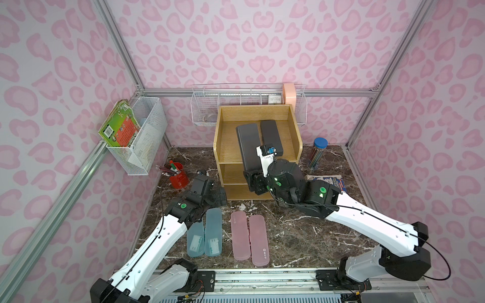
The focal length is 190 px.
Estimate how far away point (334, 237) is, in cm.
85.8
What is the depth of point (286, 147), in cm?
78.5
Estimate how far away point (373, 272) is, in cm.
53.6
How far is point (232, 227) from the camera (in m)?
0.879
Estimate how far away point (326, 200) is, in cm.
42.8
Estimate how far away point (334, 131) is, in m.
1.199
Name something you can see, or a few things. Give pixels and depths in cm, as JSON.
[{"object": "blue pencil case", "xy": [213, 216], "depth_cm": 91.4}, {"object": "blue-lid pencil tube", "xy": [320, 144], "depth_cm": 96.4}]
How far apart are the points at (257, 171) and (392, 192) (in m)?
0.782
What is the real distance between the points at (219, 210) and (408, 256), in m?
0.724
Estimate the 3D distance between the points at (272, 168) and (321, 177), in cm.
67.9
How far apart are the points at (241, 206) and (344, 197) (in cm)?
60.0
